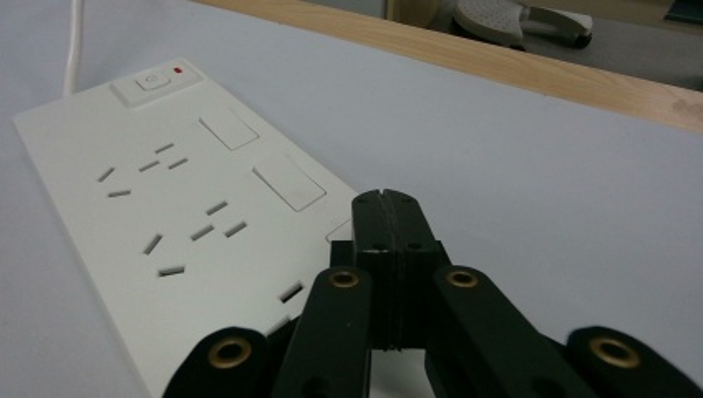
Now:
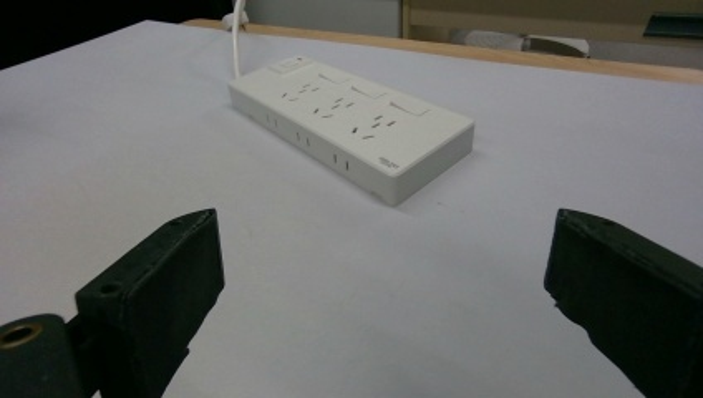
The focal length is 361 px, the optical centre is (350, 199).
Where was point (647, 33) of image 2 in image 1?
[670, 17]
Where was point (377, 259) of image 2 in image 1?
out of view
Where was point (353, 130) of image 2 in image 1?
hidden
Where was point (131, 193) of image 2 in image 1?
out of view
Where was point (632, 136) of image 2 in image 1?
out of view
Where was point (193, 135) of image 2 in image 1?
out of view
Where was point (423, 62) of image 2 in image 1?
[411, 79]
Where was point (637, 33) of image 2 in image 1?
[657, 15]
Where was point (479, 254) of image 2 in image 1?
out of view
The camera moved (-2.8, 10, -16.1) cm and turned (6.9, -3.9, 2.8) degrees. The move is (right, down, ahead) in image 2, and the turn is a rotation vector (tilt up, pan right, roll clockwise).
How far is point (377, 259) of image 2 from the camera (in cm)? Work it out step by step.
Match in image 1: out of view, so can't triangulate
Depth ≈ 19.7 cm
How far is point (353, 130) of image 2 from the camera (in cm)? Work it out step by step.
Match in image 1: hidden, so can't triangulate
Depth ≈ 25.4 cm
